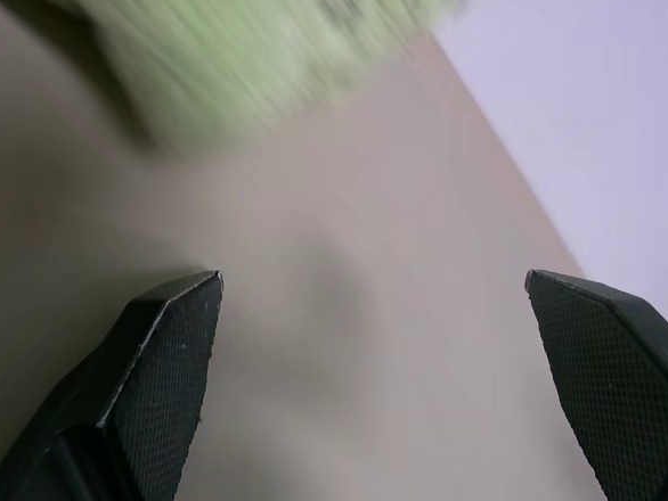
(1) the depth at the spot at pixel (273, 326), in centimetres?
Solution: The camera is 11 centimetres from the spot at pixel (273, 326).
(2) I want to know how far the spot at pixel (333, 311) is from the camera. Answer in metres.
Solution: Close to 0.13 metres.
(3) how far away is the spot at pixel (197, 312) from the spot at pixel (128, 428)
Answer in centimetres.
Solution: approx 3 centimetres
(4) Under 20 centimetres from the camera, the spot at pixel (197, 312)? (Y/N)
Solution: Y.
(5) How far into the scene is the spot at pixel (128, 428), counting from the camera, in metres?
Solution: It's roughly 0.06 metres from the lens.
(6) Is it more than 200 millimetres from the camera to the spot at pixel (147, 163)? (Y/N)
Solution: N.
